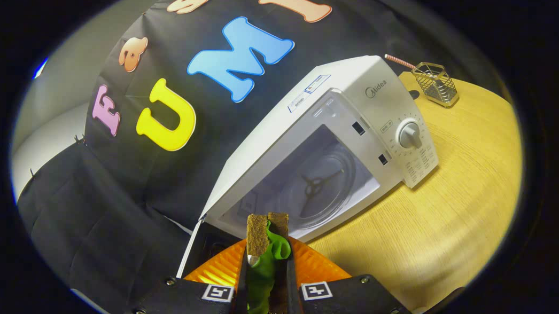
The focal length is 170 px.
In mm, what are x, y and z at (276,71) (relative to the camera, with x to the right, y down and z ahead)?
(-5, -347, 552)

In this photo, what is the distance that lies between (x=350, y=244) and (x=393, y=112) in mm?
264

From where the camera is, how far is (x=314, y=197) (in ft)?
1.258

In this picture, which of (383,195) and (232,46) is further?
(232,46)

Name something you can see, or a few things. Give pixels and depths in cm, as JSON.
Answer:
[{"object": "green food", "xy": [268, 271], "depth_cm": 8.7}]

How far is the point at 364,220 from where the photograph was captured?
11.07 inches

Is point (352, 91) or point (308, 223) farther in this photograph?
point (308, 223)

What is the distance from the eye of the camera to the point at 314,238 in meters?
0.344

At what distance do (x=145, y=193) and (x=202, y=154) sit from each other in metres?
0.525

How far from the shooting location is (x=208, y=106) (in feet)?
2.010

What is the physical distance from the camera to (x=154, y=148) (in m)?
0.691

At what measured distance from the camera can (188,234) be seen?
33.99 inches

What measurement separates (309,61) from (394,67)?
33.8cm

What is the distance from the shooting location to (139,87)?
558 millimetres

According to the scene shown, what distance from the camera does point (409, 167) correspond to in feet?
0.689

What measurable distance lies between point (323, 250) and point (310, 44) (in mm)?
709

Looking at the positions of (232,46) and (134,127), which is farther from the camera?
(134,127)

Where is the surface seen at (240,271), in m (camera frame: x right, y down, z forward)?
(-0.022, 0.076, 0.079)
